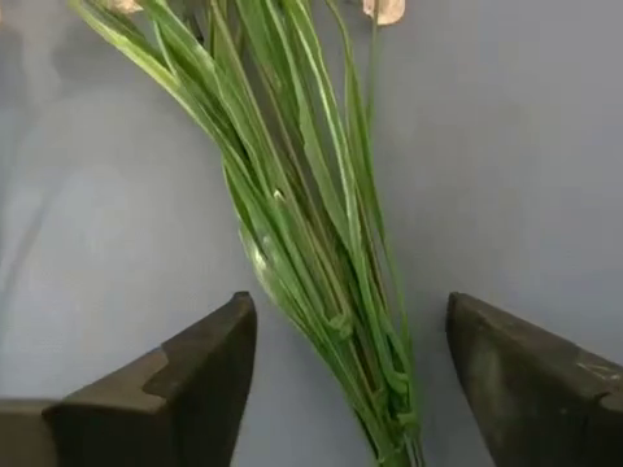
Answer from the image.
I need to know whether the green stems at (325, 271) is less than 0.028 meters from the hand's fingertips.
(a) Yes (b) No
(a)
